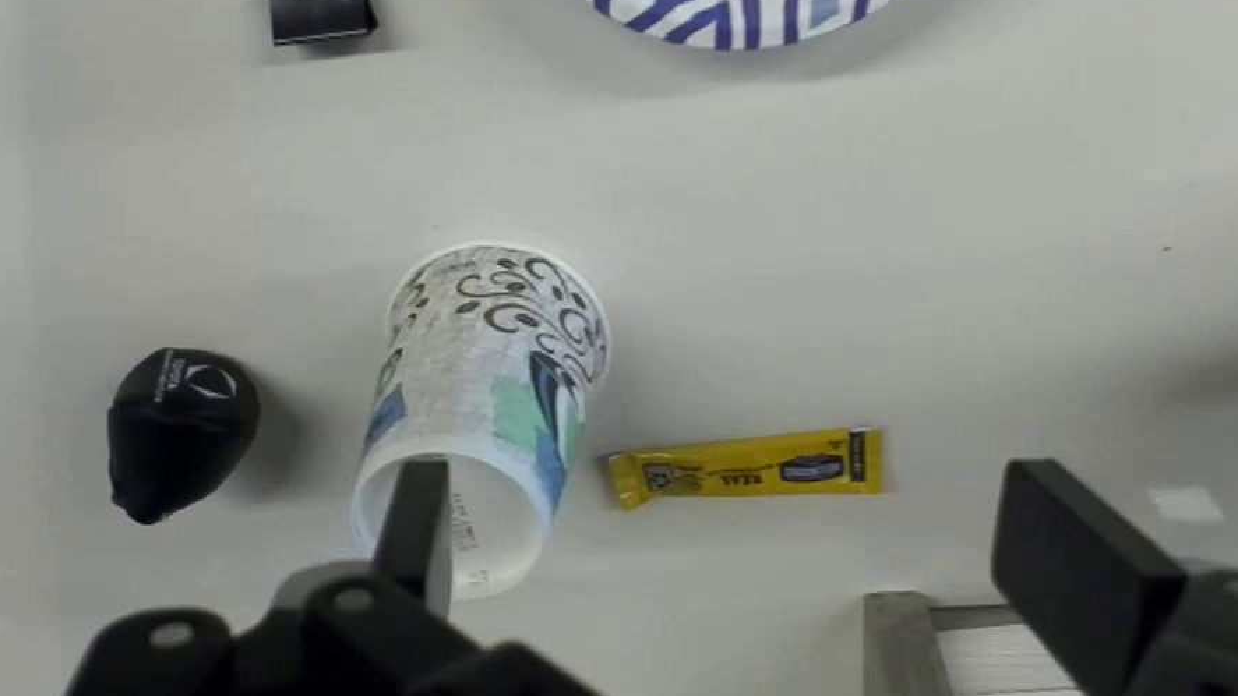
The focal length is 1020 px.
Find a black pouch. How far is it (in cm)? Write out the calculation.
Position in the image: (186, 398)
Edge pixels: (119, 505), (227, 357)
Apparent size = √((227 − 119)² + (505 − 357)²) = 183 px
Physical size ≈ 6.9 cm
Depth = focal length × physical size ÷ apparent size = 1020 × 6.9 ÷ 183 = 38.5 cm
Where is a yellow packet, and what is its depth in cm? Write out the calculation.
Position in the image: (813, 460)
Edge pixels: (611, 477), (883, 459)
Apparent size = √((883 − 611)² + (477 − 459)²) = 273 px
Physical size ≈ 10.9 cm
Depth = focal length × physical size ÷ apparent size = 1020 × 10.9 ÷ 273 = 40.7 cm
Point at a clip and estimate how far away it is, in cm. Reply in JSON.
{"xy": [323, 11], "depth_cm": 33.0}
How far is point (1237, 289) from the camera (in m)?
0.361
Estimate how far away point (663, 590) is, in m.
0.467
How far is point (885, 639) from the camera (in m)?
0.435
